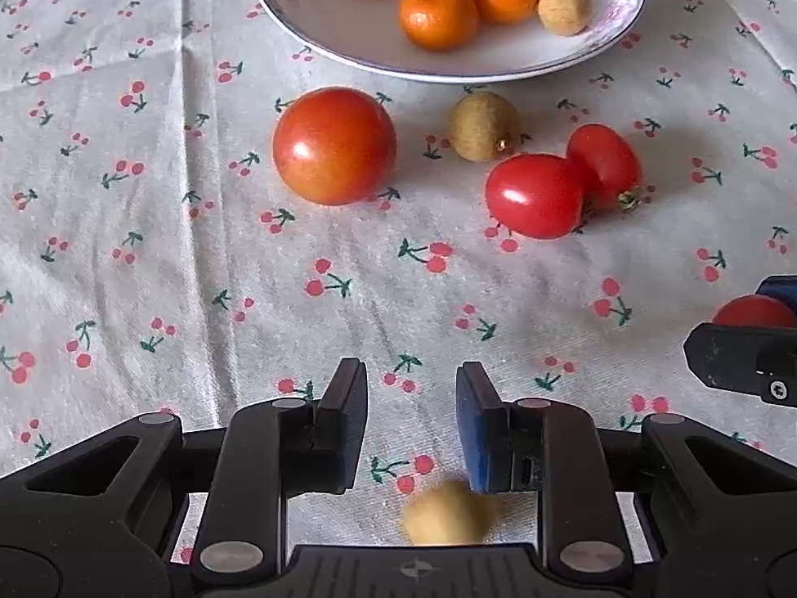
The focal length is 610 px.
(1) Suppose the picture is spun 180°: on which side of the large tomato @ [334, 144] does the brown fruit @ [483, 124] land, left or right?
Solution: Left
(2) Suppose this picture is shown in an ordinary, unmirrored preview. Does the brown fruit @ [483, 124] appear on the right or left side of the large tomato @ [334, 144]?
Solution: Right
